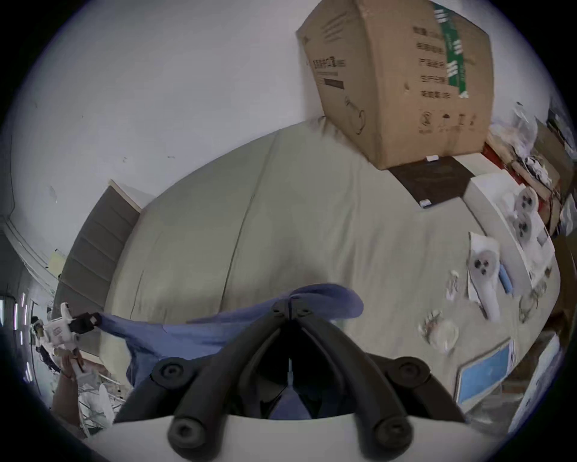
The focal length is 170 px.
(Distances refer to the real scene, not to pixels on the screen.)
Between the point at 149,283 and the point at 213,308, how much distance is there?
362mm

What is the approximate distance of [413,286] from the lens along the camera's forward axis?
227 mm

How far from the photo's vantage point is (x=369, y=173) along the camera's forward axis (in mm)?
410

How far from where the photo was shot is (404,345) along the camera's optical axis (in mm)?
181

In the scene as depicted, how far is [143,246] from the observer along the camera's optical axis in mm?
652

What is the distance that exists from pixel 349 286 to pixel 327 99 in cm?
75.3

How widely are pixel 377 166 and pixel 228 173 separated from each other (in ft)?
1.920

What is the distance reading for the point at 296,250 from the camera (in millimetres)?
348

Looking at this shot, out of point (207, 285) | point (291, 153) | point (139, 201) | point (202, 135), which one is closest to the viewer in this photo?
point (207, 285)

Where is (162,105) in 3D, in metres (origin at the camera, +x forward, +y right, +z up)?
(0.579, -0.674, 0.676)

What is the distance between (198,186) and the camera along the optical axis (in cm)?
74.3

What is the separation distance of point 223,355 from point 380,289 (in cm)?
26.7

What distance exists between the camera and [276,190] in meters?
0.489

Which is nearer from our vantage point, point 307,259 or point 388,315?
point 388,315

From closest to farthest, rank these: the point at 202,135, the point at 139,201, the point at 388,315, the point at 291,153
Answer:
the point at 388,315 → the point at 291,153 → the point at 202,135 → the point at 139,201

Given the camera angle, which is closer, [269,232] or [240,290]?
[240,290]

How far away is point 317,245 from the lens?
13.31 inches

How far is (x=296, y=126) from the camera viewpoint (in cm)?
78.0

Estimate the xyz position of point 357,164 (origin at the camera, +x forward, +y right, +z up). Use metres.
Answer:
(0.446, 0.201, 0.195)

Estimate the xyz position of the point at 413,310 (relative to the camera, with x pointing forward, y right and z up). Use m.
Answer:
(0.206, 0.200, -0.127)

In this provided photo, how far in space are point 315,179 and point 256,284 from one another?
0.319m

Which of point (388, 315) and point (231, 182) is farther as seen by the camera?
point (231, 182)

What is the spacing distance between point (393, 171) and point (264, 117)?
27.99 inches
